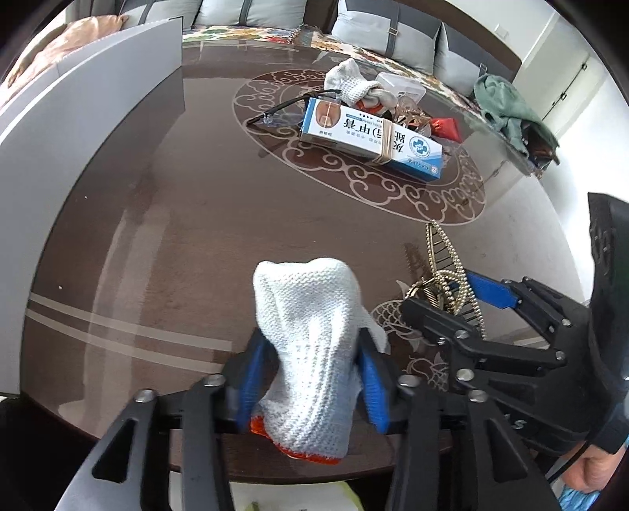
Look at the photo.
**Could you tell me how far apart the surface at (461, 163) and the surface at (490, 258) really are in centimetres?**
16.3 centimeters.

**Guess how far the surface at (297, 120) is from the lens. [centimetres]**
21.7 centimeters.

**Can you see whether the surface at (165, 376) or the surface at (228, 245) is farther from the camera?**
The surface at (228, 245).

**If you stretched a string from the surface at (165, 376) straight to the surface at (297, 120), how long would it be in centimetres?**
25.2 centimeters.

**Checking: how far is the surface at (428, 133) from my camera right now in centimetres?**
21.8 centimeters.

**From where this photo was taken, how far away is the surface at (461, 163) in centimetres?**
27.6 centimeters.

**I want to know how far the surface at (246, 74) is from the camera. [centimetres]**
25.4 centimeters.

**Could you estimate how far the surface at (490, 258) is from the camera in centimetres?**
20.6 centimeters.

